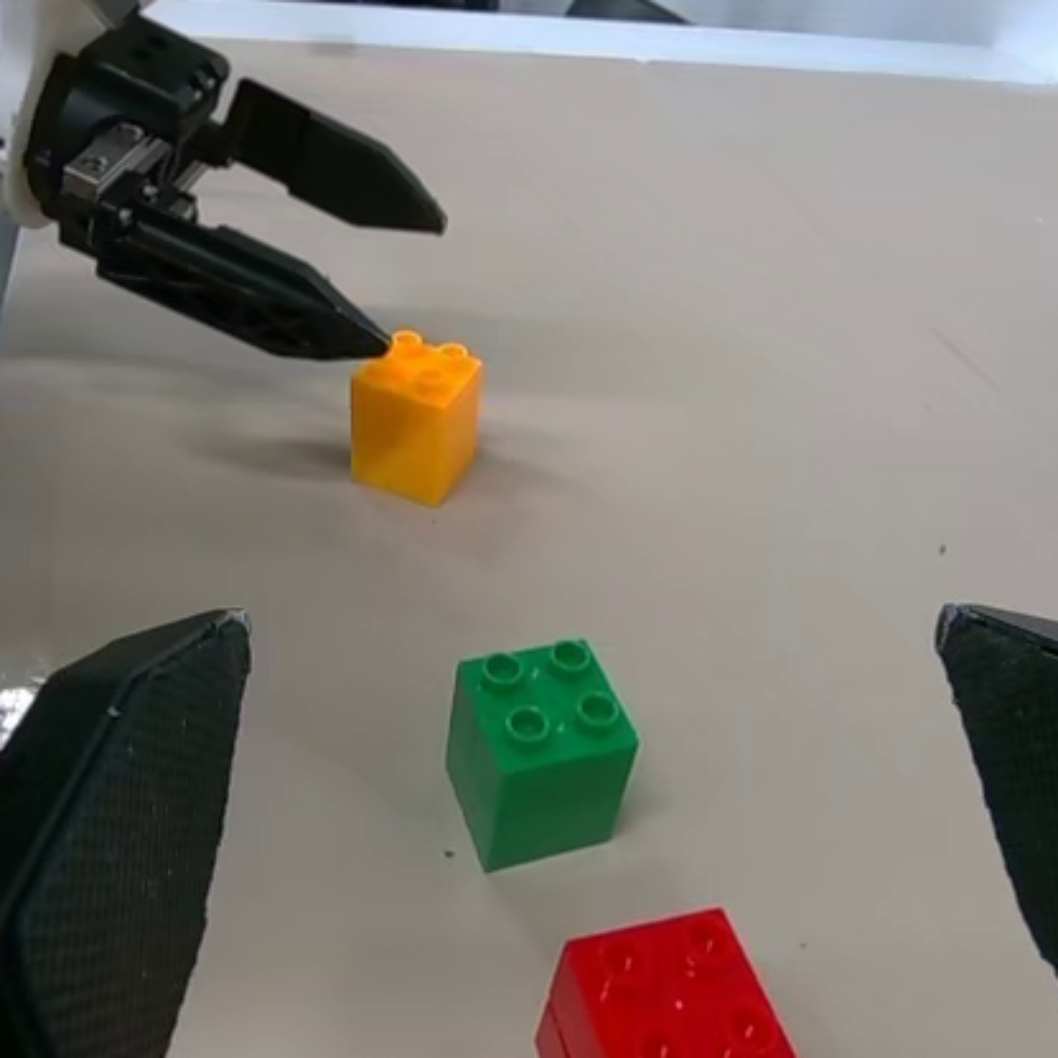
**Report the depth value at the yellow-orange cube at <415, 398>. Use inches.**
10.9 inches.

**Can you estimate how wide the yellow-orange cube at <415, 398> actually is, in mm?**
37 millimetres.

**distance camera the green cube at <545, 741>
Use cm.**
19.6 centimetres.

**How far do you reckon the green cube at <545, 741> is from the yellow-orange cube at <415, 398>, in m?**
0.117 metres.

